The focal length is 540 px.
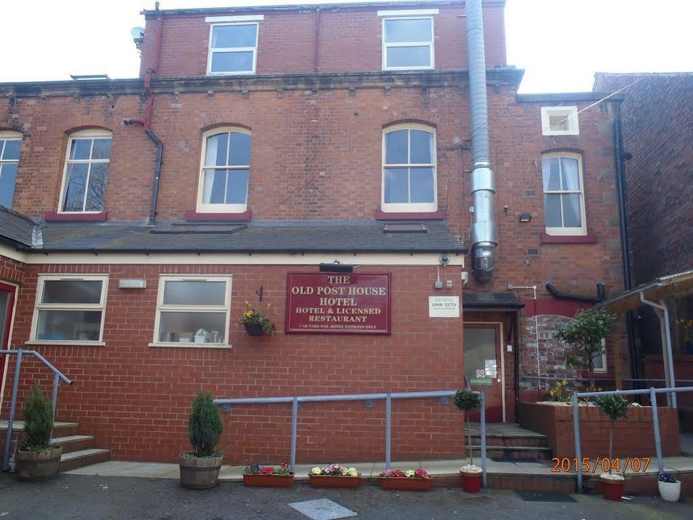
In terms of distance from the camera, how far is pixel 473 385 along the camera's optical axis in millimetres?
10414

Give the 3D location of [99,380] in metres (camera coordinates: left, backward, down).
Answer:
(4.03, -8.82, 1.95)

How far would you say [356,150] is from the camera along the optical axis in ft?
37.7

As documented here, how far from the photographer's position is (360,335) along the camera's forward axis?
28.2 ft

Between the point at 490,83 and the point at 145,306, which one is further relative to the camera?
the point at 490,83

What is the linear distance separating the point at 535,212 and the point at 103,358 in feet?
28.0

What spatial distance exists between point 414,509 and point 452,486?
1136mm

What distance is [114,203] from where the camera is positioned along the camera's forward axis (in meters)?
11.5

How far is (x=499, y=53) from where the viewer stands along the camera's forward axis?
12047mm

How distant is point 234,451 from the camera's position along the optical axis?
8.30m

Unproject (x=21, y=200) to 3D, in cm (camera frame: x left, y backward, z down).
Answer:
(707, -1178, -130)

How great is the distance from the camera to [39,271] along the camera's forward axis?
9359mm

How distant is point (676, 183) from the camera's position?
11859 mm

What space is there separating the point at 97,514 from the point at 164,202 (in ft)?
23.1

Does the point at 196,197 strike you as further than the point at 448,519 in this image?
Yes

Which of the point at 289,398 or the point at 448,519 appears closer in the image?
the point at 448,519

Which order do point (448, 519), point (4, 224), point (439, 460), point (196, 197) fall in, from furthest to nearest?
point (196, 197)
point (4, 224)
point (439, 460)
point (448, 519)

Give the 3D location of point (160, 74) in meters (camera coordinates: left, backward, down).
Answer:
(4.35, -12.70, -4.35)

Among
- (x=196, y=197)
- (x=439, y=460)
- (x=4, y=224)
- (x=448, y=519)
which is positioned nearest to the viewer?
(x=448, y=519)

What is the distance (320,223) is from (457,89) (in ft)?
13.7

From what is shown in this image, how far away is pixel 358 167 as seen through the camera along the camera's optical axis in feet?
37.3

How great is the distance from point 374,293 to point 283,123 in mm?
4976

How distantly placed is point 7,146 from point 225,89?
17.1ft
